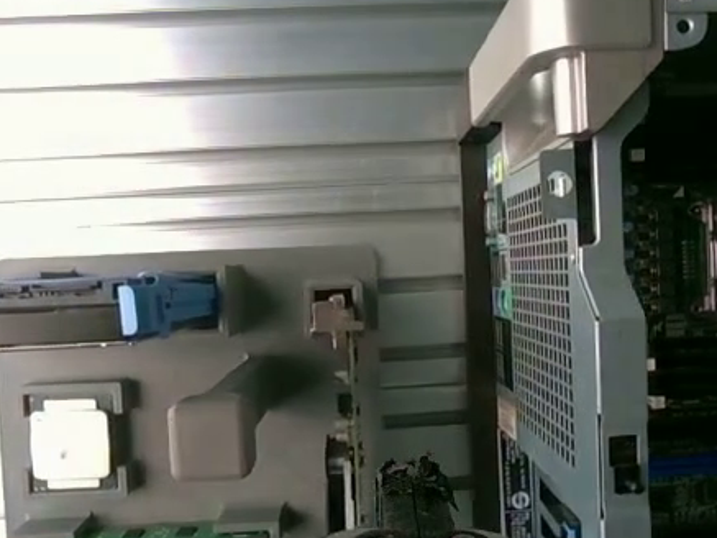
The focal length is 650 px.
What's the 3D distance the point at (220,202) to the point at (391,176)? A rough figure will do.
approximately 10 cm
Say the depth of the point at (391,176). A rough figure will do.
approximately 38 cm
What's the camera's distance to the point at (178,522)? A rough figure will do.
approximately 37 cm
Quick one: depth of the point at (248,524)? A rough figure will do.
approximately 35 cm
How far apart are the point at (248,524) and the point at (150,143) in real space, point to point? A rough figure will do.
approximately 22 cm
